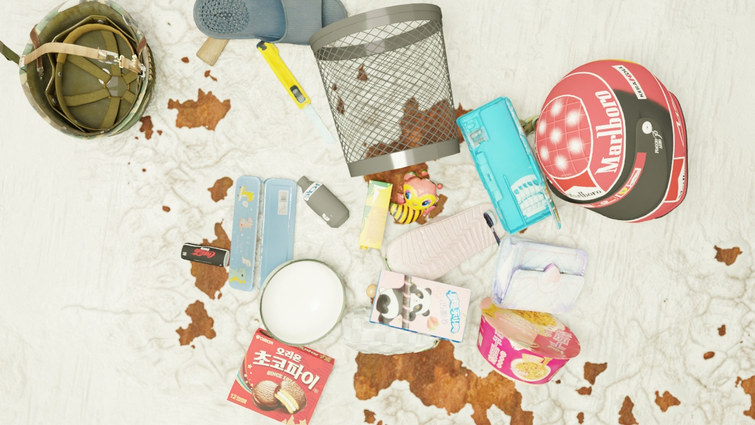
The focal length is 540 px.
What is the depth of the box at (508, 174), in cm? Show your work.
Endpoints: (482, 106), (531, 225)
Physical size ≈ 21.4 cm
Apparent size = √((531 - 482)² + (225 - 106)²) = 129 px
Distance = focal length × physical size / apparent size = 540 × 21.4 / 129 = 89.6 cm
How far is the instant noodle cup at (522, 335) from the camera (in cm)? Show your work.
Endpoints: (479, 325), (579, 352)
Physical size ≈ 17.9 cm
Apparent size = √((579 - 479)² + (352 - 325)²) = 104 px
Distance = focal length × physical size / apparent size = 540 × 17.9 / 104 = 92.9 cm
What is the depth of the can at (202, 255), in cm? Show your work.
Endpoints: (181, 249), (229, 259)
Physical size ≈ 8.8 cm
Apparent size = √((229 - 181)² + (259 - 249)²) = 49 px
Distance = focal length × physical size / apparent size = 540 × 8.8 / 49 = 97.0 cm
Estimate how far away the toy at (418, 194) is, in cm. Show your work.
Endpoints: (426, 178), (403, 224)
Physical size ≈ 9.4 cm
Apparent size = √((426 - 403)² + (224 - 178)²) = 51 px
Distance = focal length × physical size / apparent size = 540 × 9.4 / 51 = 99.5 cm
